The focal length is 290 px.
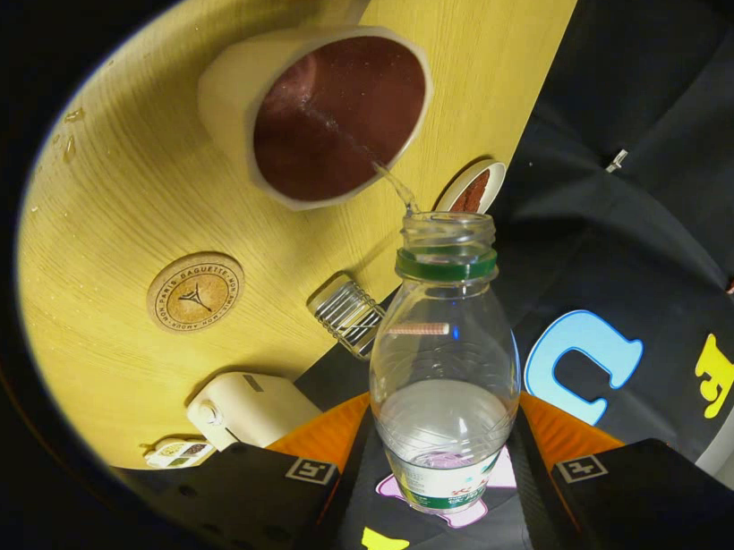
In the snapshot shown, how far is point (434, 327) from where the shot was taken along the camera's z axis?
9.3cm

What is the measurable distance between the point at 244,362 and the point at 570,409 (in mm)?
685

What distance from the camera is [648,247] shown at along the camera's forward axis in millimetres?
637

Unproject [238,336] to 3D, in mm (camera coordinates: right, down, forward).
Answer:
(-165, 85, 335)

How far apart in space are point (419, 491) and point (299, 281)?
0.982 ft

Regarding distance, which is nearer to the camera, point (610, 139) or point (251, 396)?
point (251, 396)

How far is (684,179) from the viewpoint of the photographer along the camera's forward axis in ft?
1.46

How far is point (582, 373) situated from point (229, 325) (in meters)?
0.73

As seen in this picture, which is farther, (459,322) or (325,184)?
(325,184)

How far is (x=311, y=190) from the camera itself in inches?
4.73

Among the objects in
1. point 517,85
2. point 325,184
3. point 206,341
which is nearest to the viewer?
point 325,184

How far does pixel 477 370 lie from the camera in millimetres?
90

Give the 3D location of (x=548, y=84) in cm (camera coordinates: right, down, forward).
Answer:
(53.7, -74.5, 63.2)

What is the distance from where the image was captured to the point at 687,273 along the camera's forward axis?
1.819 ft

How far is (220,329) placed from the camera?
298 millimetres

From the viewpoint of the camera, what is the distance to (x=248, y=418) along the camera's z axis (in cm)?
28.2

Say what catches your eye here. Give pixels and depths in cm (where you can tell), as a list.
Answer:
- cup (313, 117)
- bottle (444, 368): 9.2 cm
- coaster (195, 291): 23.7 cm
- table (125, 207)

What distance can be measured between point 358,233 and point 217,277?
0.20 m
